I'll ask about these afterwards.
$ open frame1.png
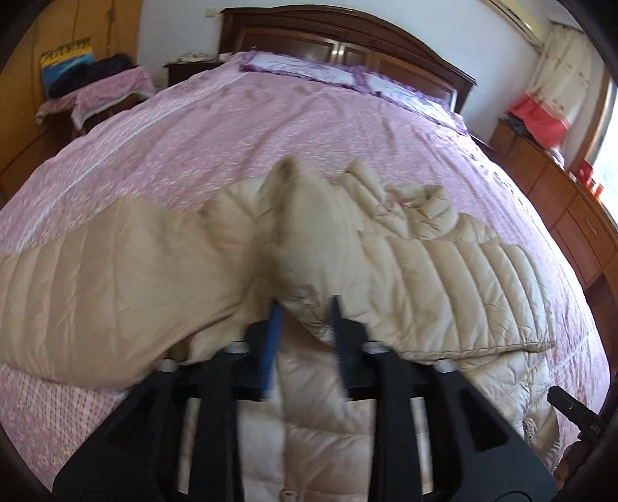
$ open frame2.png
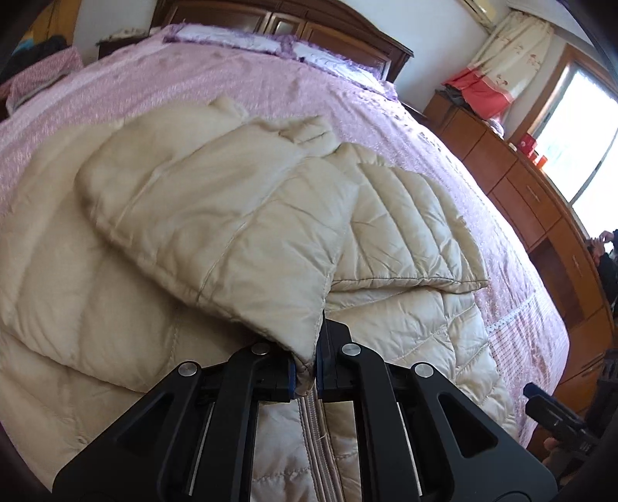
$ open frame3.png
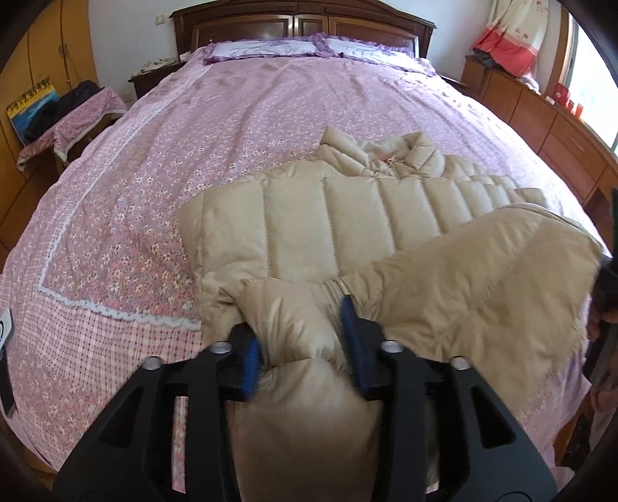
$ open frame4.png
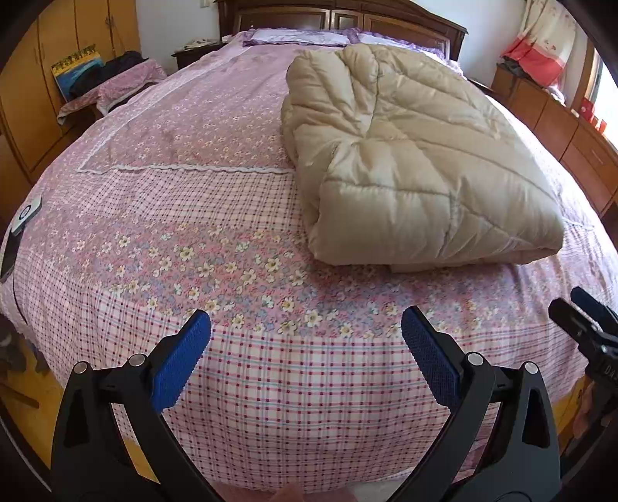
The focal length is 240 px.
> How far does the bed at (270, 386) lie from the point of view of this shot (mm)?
117 millimetres
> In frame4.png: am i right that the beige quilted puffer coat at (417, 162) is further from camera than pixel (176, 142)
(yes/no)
No
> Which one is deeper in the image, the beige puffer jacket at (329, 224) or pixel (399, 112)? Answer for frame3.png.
Pixel (399, 112)
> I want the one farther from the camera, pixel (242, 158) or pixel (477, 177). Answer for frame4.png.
Pixel (242, 158)
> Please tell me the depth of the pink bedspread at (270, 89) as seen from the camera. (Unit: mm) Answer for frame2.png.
457 millimetres
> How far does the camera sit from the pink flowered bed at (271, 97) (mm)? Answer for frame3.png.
474 millimetres
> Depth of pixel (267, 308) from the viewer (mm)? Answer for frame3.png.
97 millimetres
